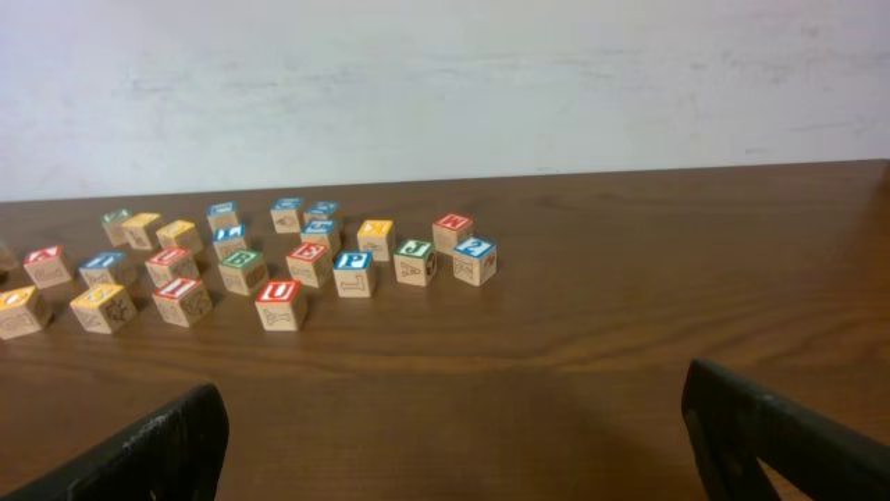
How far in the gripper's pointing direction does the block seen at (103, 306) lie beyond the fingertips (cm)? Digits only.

24.6

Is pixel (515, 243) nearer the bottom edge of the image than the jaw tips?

no

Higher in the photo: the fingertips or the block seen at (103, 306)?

the block seen at (103, 306)

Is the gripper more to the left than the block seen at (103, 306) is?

no

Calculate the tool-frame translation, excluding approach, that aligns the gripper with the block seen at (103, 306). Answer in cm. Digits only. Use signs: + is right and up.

-28.4, -12.9

